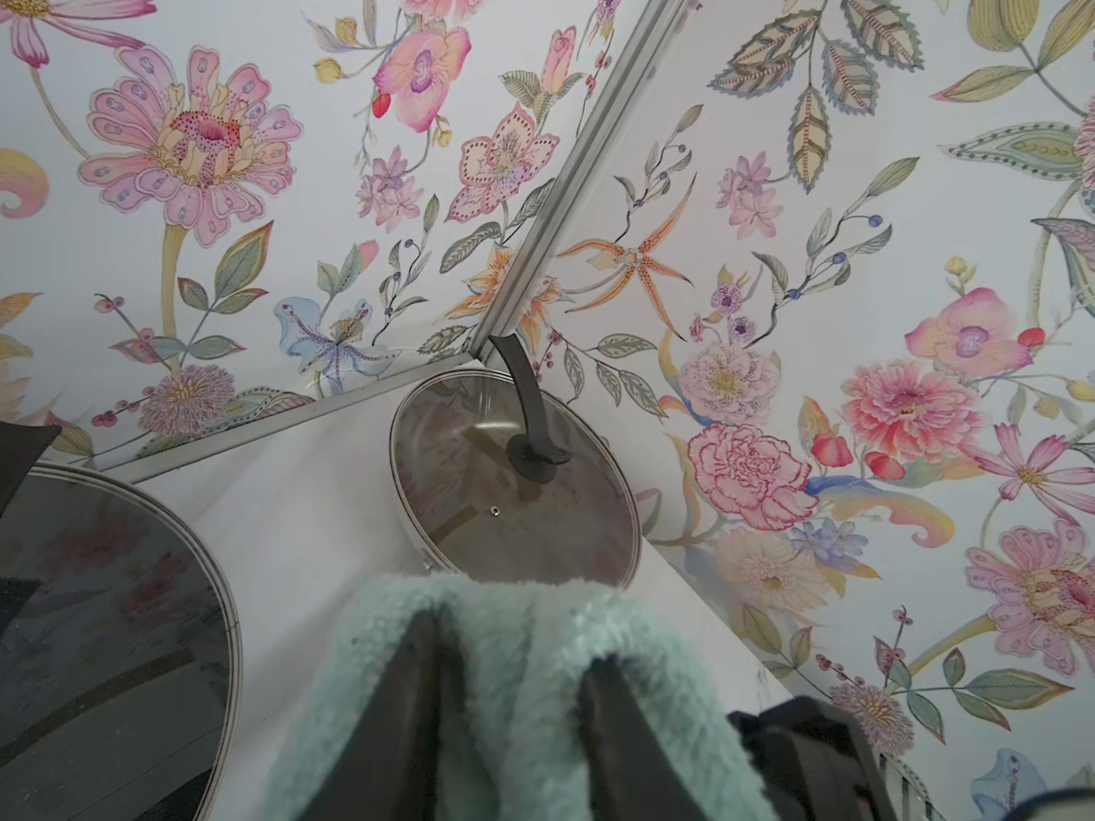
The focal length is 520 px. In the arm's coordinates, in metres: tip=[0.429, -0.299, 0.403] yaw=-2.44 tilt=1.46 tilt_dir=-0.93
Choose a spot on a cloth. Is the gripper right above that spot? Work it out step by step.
Cloth: at (514, 698)
Where the gripper would land: (503, 642)
Error right in the image ~ 0.001 m
Error up in the image ~ -0.010 m
Image right, in the arm's axes = (cos(yaw), sin(yaw)) = (cos(-2.44), sin(-2.44)) = (-0.764, -0.645)
Image up, in the arm's axes = (-sin(yaw), cos(yaw)) = (0.645, -0.764)
Move = error right * image right + error up * image up = 0.001 * (-0.764, -0.645) + (-0.010) * (0.645, -0.764) = (-0.007, 0.007) m
Target = tip + move = (0.429, -0.299) + (-0.007, 0.007) = (0.422, -0.292) m
Distance to move = sqrt((-0.007)**2 + 0.007**2) = 0.010 m
Lined up (within 0.02 m)? 0.010 < 0.02, so yes
